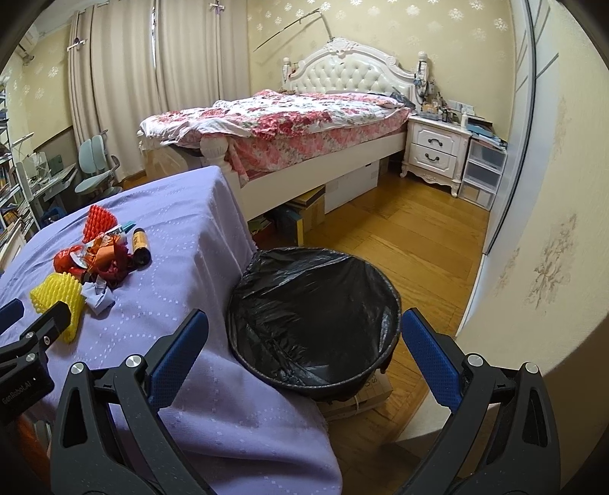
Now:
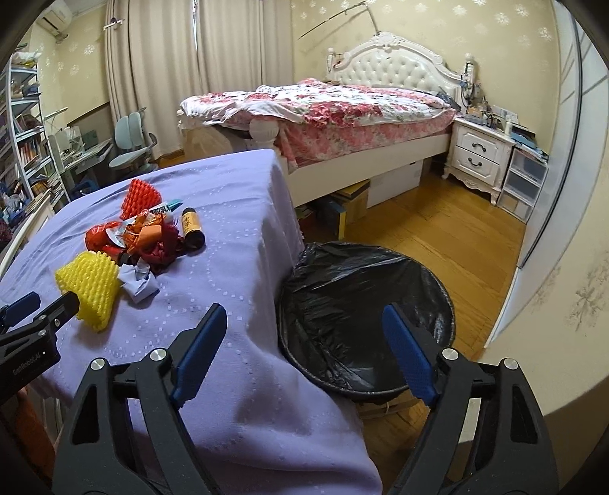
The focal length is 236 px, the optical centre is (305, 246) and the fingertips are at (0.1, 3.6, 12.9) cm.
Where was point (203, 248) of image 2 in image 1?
[150, 263]
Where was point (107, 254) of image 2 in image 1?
[71, 274]
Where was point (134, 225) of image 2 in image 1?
[93, 248]
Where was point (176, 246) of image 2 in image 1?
[127, 263]
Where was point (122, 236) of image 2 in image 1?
[84, 258]
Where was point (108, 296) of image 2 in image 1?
[74, 310]
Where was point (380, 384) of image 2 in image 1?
[333, 379]
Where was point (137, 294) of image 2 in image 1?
[97, 307]
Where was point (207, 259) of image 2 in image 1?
[152, 272]
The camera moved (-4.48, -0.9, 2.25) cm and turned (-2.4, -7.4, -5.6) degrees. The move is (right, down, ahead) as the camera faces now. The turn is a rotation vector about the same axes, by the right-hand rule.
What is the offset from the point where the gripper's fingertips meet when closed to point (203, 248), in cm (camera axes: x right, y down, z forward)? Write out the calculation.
In image 1: (150, 263)
Lens distortion: too large to triangulate
Estimated depth ≈ 23.5 cm
Right of the camera ≈ -10.9 cm
Down from the camera ≈ 0.3 cm
From the fingertips = (right, down, depth) - fingertips = (-10.9, 0.3, 23.5) - (0.1, 3.6, 12.9) = (-11.0, -3.3, 10.6) cm
Would closing now pinch that exact spot? no
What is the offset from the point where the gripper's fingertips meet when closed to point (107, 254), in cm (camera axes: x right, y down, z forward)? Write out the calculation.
In image 1: (71, 274)
Lens distortion: too large to triangulate
Estimated depth ≈ 21.3 cm
Right of the camera ≈ -24.5 cm
Down from the camera ≈ 1.1 cm
From the fingertips = (right, down, depth) - fingertips = (-24.5, 1.1, 21.3) - (0.1, 3.6, 12.9) = (-24.6, -2.5, 8.4) cm
Would closing now pinch that exact spot? no
